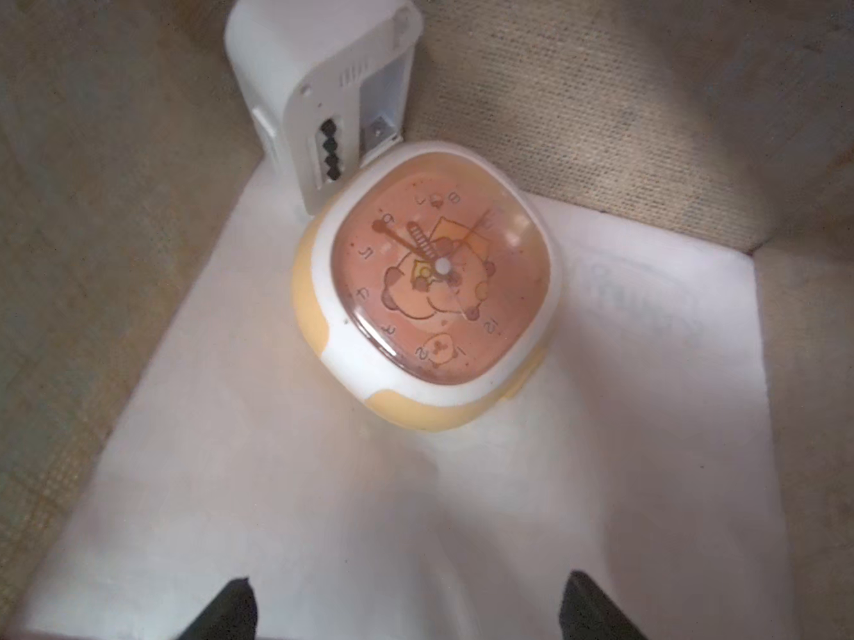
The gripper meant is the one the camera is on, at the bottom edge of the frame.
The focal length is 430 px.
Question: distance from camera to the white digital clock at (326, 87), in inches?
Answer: Around 5.3 inches.

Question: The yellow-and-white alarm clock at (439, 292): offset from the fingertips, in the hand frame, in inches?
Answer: Looks like 0.6 inches to the right, 1.8 inches up and 3.4 inches forward.

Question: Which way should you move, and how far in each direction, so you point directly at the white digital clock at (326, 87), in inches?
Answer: Go 0.9 inches to the left and 4.1 inches up.

